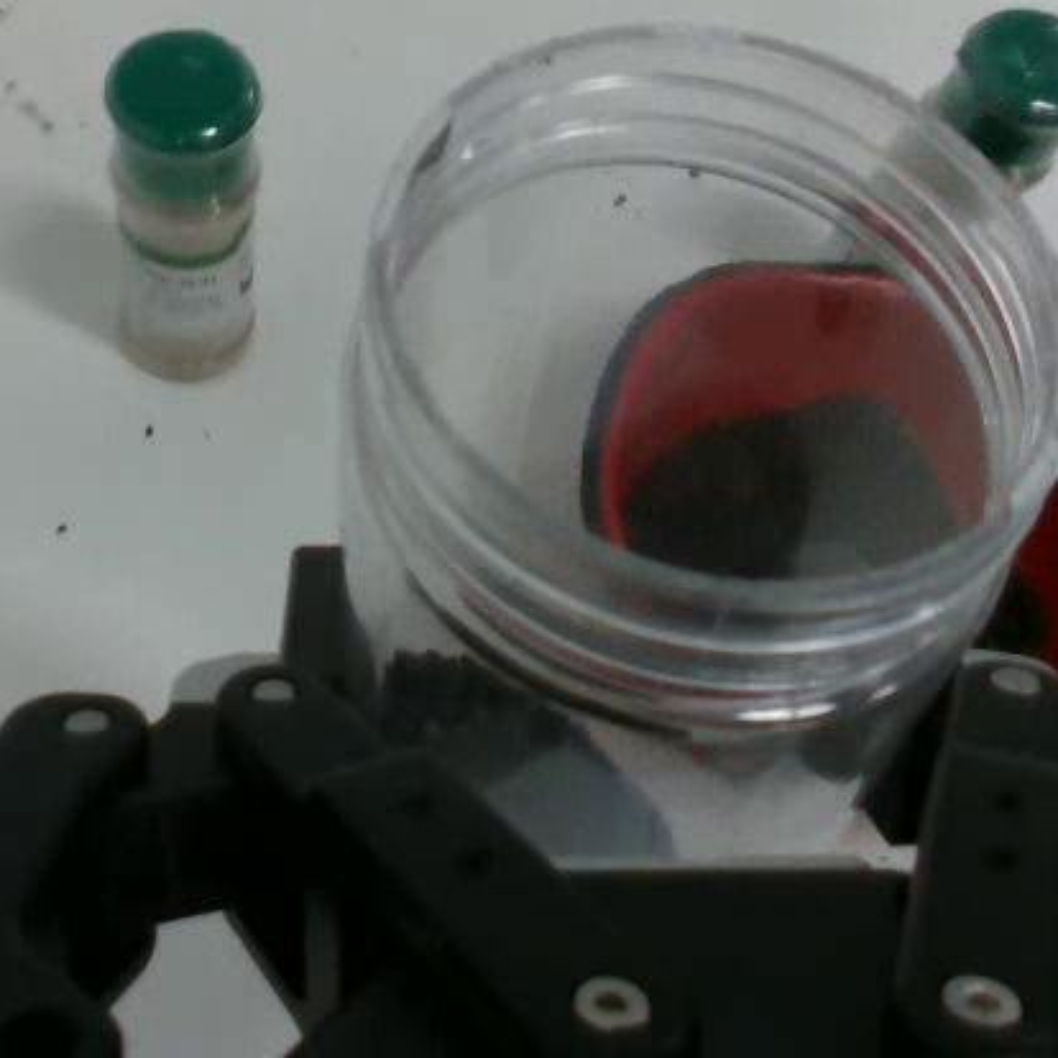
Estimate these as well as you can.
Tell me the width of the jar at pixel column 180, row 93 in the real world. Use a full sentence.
A gripper closing on the jar at pixel column 180, row 93 needs an opening of about 0.034m.

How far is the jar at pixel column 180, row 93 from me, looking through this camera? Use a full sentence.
The camera is separated from the jar at pixel column 180, row 93 by 0.362m.

